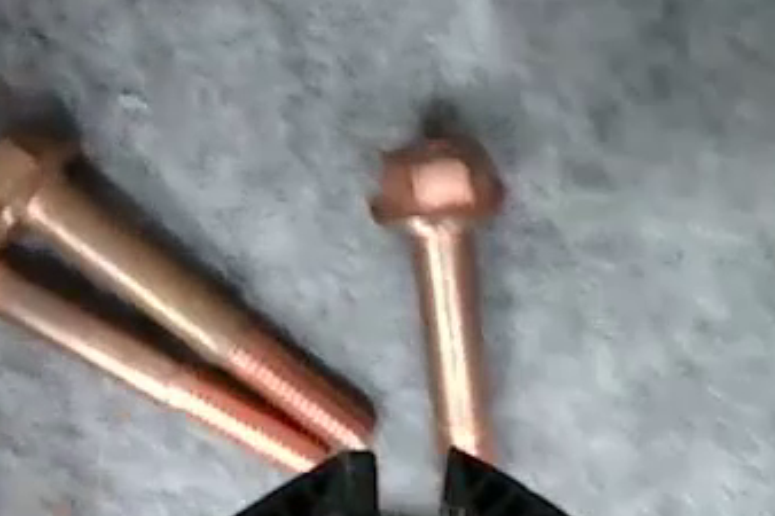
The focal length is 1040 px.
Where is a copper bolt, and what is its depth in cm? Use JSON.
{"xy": [439, 182], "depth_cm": 14.8}
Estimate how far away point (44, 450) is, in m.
0.189
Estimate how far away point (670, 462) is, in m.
0.170
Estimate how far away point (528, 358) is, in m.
0.168
